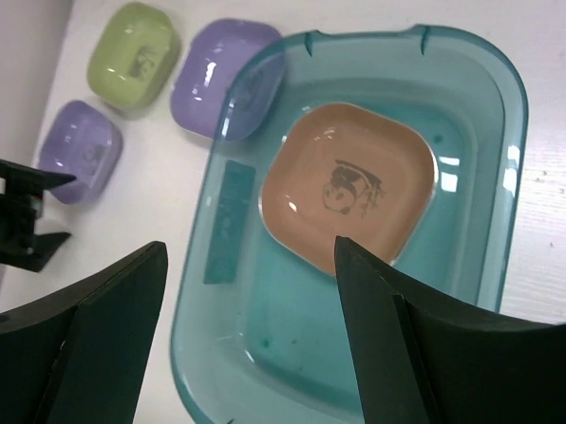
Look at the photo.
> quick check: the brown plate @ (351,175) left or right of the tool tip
Right.
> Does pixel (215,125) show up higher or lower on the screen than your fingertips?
Higher.
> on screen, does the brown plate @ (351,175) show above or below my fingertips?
Above.
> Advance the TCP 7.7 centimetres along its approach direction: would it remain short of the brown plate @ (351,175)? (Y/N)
Y.
